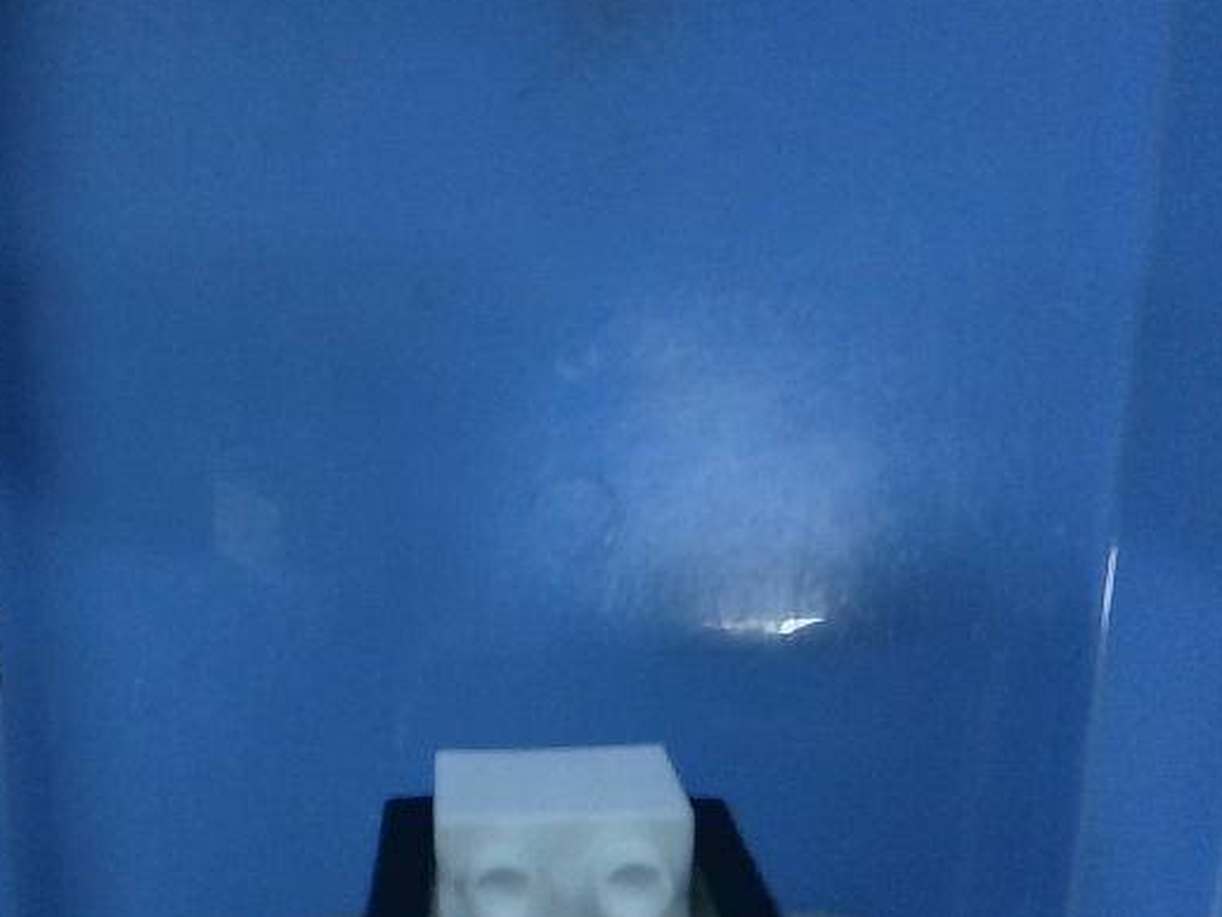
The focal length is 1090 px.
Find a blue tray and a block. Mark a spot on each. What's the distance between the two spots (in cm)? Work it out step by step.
Blue tray: pixel (325, 339), depth ≈ 18.3 cm
Block: pixel (561, 844), depth ≈ 13.8 cm
Difference in the image plane ≈ 7.8 cm
Depth difference = 18.3 − 13.8 = 4.5 cm
Total distance = √(difference in the image plane² + depth difference²) = √(7.8² + 4.5²) = 9.0 cm
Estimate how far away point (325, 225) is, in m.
0.180
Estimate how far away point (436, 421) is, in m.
0.188
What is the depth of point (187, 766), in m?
0.194
